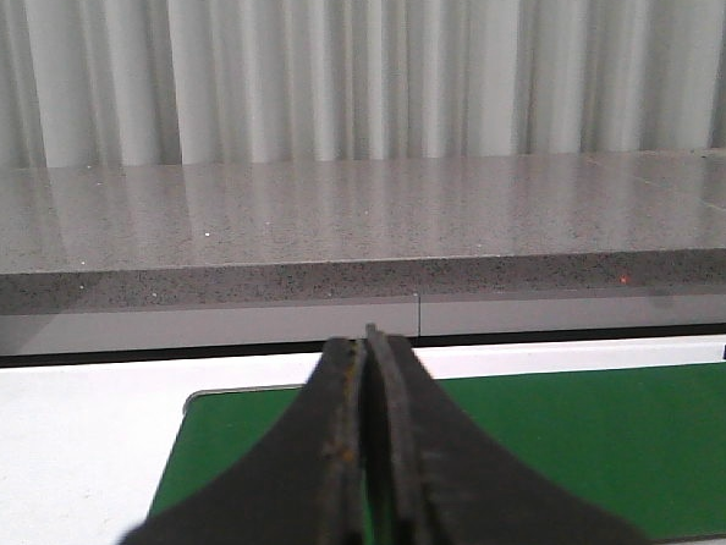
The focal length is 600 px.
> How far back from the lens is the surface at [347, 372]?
0.104m.
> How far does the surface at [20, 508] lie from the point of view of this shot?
0.410m.
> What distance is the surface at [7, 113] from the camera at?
1.102m.
